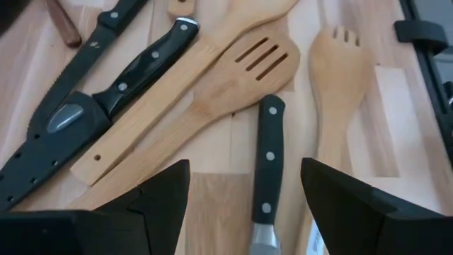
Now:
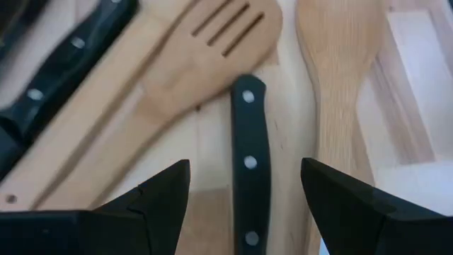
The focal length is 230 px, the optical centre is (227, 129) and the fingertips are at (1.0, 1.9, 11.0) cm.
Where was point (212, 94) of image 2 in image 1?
[245, 105]
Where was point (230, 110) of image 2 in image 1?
[257, 118]
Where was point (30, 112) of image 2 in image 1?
[116, 98]
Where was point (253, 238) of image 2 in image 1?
[267, 208]
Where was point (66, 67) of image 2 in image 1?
[145, 70]
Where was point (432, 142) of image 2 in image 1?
[399, 164]
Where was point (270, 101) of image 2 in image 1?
[286, 116]
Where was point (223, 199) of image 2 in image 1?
[246, 182]
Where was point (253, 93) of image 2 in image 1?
[276, 108]
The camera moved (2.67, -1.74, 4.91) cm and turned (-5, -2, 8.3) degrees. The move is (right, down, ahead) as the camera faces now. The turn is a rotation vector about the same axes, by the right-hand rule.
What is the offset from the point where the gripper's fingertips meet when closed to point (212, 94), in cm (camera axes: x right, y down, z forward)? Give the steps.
Match in image 1: (245, 105)
Lens distortion: small
Corrected for the turn = (245, 105) rotated by (5, 2, -8.3) degrees = (248, 81)
Parallax in x = 248 − 212 = 36 px
Pixels from centre = 248 − 227 = 21 px
Depth = (focal length × move right − pixels from centre × move ahead) ÷ parallax = (230 × 2.67 − 21 × 4.91) ÷ 36 = (614.1 − 103.11) ÷ 36 = 510.99 ÷ 36 = 14.2 cm
Right of the camera = (x − centre x) × depth ÷ focal length = (212 − 227) × 14.2 ÷ 230 = -0.9 cm
Down from the camera = (y − centre y) × depth ÷ focal length = (94 − 129) × 14.2 ÷ 230 = -2.2 cm
From the fingertips = (right, down, depth) − fingertips = (-0.9, -2.2, 14.2) − (1.0, 1.9, 11.0) = (-1.9, -4.1, 3.2) cm
Between the fingers? no
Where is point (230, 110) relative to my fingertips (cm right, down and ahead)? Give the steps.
Match in image 1: (257, 118)
Lens distortion: small
Corrected for the turn = (257, 118) rotated by (5, 2, -8.3) degrees = (262, 93)
Parallax in x = 262 − 230 = 32 px
Pixels from centre = 262 − 227 = 35 px
Depth = (focal length × move right − pixels from centre × move ahead) ÷ parallax = (230 × 2.67 − 35 × 4.91) ÷ 32 = (614.1 − 171.85) ÷ 32 = 442.25 ÷ 32 = 13.8 cm
Right of the camera = (x − centre x) × depth ÷ focal length = (230 − 227) × 13.8 ÷ 230 = 0.2 cm
Down from the camera = (y − centre y) × depth ÷ focal length = (110 − 129) × 13.8 ÷ 230 = -1.1 cm
From the fingertips = (right, down, depth) − fingertips = (0.2, -1.1, 13.8) − (1.0, 1.9, 11.0) = (-0.8, -3.0, 2.8) cm
Between the fingers? no
